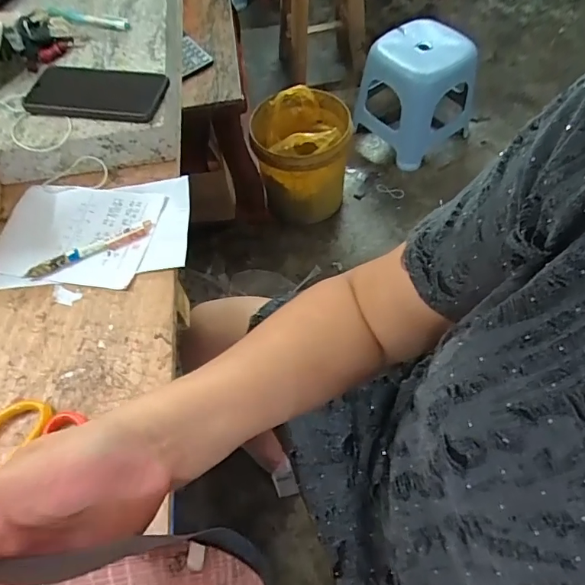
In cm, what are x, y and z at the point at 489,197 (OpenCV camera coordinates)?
(11.7, -5.6, 27.0)

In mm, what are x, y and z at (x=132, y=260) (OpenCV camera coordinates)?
(-172, -35, 488)

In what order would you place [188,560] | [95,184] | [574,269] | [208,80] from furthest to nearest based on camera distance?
[208,80] > [95,184] > [188,560] > [574,269]

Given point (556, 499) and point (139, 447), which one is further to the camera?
point (139, 447)

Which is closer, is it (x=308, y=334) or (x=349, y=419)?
(x=308, y=334)

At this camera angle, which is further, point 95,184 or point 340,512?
point 95,184

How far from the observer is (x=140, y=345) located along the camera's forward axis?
0.44 m

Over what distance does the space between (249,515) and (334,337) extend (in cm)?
79.6

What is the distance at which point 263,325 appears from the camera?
14.27 inches

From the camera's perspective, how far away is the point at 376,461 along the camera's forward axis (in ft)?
1.50

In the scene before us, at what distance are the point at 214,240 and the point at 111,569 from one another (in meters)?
1.13

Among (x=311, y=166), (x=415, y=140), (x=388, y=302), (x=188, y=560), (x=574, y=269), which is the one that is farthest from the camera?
(x=415, y=140)

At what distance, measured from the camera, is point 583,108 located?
8.69 inches

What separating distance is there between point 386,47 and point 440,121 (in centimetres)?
27.5

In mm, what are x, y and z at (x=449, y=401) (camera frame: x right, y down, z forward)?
(91, 63, 264)

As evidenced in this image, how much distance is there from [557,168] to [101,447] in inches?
10.90

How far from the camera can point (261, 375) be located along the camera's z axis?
0.32m

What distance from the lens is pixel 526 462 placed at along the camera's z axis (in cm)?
23.3

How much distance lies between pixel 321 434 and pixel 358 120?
3.960ft

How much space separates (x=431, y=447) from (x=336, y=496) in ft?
0.80

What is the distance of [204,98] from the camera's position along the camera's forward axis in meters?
0.96

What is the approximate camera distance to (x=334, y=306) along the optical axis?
0.37 metres

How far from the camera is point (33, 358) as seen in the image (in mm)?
437
